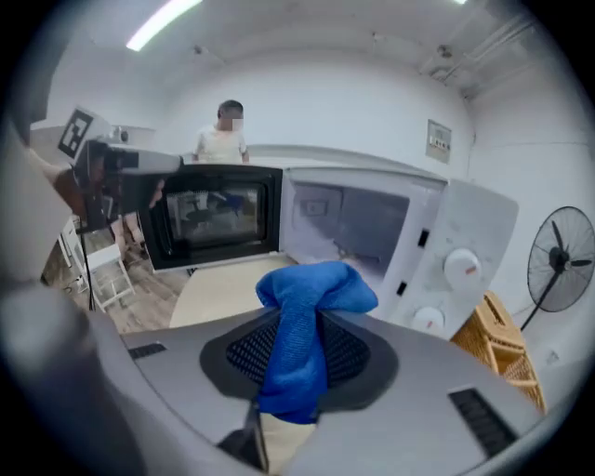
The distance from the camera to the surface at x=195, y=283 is 10.7 inches.
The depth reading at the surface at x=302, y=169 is 11.6 inches.
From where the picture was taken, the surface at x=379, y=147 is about 57.9 inches away.
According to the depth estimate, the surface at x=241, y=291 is 10.8 inches from the camera.
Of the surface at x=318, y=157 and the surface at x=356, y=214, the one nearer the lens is the surface at x=356, y=214.
